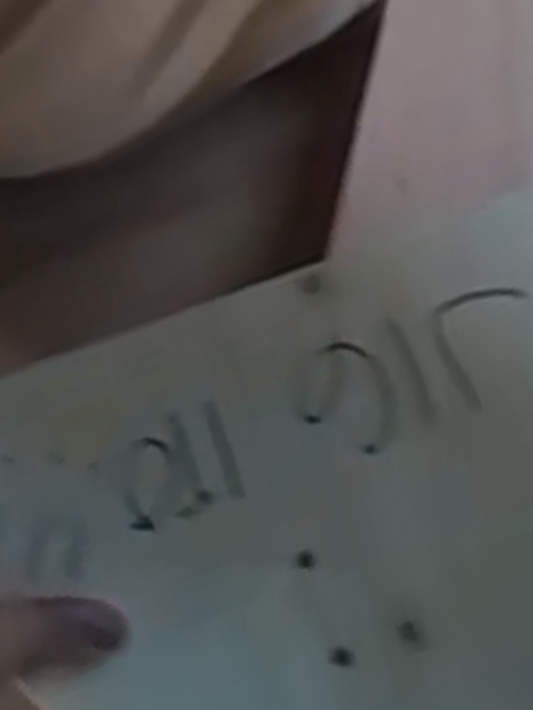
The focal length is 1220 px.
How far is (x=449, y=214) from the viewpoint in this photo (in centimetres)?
49.2

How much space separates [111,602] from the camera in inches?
17.88

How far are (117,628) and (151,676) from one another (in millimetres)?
22

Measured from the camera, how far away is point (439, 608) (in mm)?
445

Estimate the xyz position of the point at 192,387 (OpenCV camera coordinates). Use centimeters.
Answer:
(-2.9, 1.2, 47.5)

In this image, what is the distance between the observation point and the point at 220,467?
0.467 meters

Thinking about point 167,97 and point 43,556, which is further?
point 43,556

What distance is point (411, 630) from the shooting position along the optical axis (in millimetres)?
443

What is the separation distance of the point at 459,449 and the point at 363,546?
52 mm

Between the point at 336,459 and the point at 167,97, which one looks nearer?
the point at 167,97

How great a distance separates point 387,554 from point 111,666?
108mm

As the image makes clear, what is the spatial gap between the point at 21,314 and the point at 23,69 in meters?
0.208

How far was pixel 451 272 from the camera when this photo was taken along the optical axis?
1.579ft

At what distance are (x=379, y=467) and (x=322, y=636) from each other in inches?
2.57

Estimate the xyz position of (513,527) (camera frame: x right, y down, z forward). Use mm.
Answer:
(91, 63, 452)

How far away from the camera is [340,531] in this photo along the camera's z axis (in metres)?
0.455

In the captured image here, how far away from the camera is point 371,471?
1.514 ft

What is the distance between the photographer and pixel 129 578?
1.498 ft

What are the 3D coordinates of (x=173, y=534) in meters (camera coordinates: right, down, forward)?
(-0.035, 0.067, 0.461)

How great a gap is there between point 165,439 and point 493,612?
138 mm

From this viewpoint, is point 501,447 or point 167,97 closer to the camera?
point 167,97
